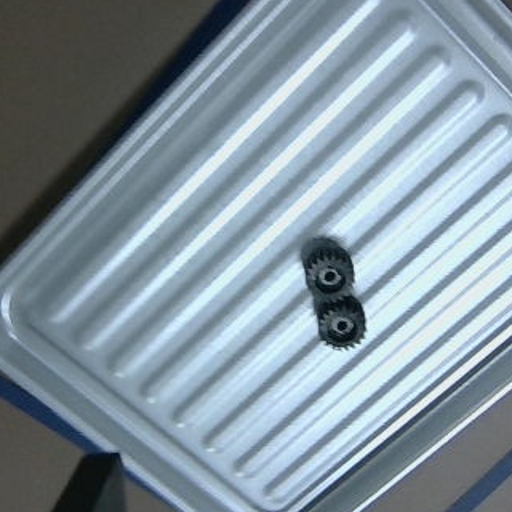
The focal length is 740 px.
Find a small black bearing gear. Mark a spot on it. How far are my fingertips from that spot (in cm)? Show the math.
Where the fingertips would meet: at (345, 466), depth ≈ 16.0 cm
Small black bearing gear: at (343, 319), depth ≈ 32.5 cm
Ahead = object depth - fingertip depth = 32.5 - 16.0 = 16.5 cm
Right of the fingertips ≈ 1.1 cm
Down from the fingertips ≈ -0.5 cm
Distance = √(ahead² + right² + down²) = √(16.5² + 1.1² + (-0.5)²) = 16.5 cm
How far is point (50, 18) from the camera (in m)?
0.299
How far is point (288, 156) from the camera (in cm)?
31.4
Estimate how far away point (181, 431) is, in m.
0.353
